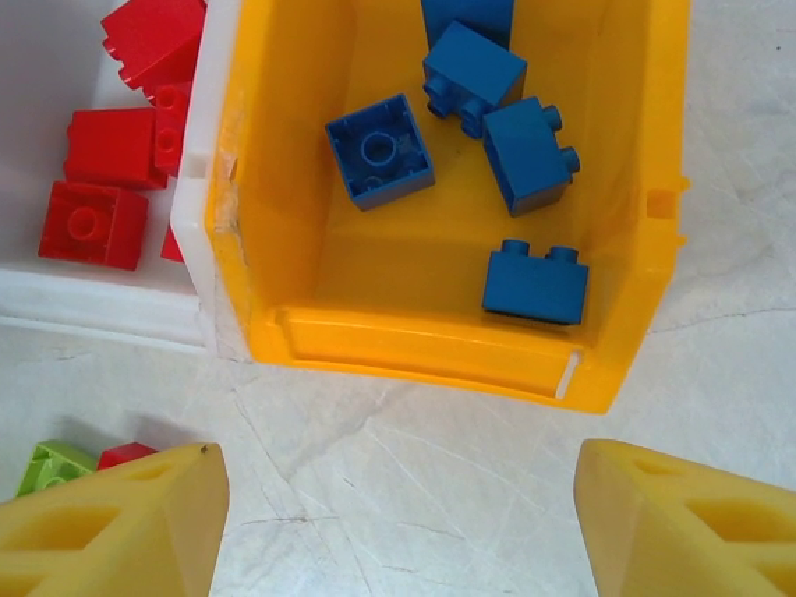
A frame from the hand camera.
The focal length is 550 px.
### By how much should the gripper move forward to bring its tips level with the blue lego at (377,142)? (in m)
Projected onto the approach axis, the distance from the fingertips to the blue lego at (377,142) comes to 0.13m.

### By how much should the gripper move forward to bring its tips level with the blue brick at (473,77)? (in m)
Projected onto the approach axis, the distance from the fingertips to the blue brick at (473,77) comes to 0.13m.

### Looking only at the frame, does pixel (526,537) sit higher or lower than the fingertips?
Pixel (526,537) is lower in the frame.

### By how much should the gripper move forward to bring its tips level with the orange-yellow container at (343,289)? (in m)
Projected onto the approach axis, the distance from the fingertips to the orange-yellow container at (343,289) comes to 0.12m.

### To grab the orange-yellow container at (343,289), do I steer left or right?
Compared with the jaws, the orange-yellow container at (343,289) is off to the left.

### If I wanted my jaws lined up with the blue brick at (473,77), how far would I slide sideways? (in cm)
The lateral shift required before the jaws line up with the blue brick at (473,77) is 3cm to the right.

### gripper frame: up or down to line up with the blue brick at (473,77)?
In the gripper's frame, the vertical direction toward the blue brick at (473,77) is up.

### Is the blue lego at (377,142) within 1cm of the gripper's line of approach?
no

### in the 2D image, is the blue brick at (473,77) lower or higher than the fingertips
The blue brick at (473,77) is higher in the 2D image.

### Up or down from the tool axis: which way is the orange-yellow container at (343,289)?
In the end effector's frame, pointing straight at the orange-yellow container at (343,289) requires the gripper to move down.

